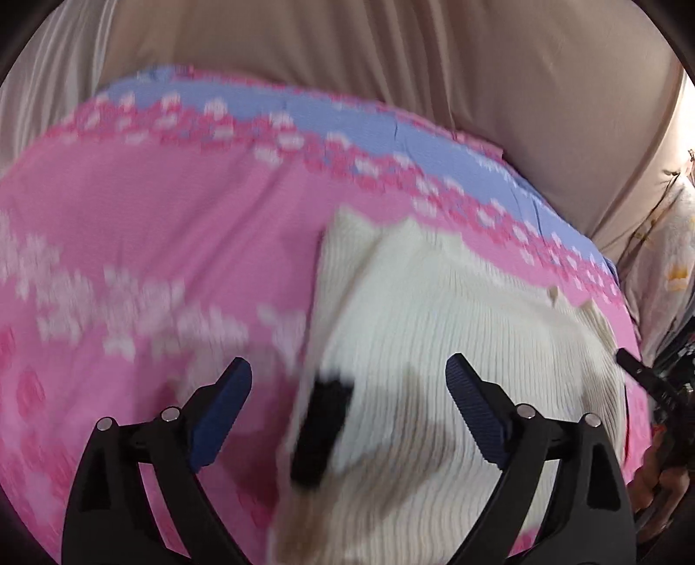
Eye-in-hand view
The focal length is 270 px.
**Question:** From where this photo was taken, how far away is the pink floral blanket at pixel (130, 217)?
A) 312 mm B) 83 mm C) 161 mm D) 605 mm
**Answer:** C

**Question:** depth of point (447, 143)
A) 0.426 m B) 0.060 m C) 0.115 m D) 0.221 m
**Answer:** A

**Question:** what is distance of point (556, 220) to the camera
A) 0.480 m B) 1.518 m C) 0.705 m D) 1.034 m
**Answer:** A

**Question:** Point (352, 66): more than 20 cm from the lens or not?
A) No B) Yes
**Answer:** B

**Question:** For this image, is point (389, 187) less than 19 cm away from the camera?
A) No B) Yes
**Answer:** A

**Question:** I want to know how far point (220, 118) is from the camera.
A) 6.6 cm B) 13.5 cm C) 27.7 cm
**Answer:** C

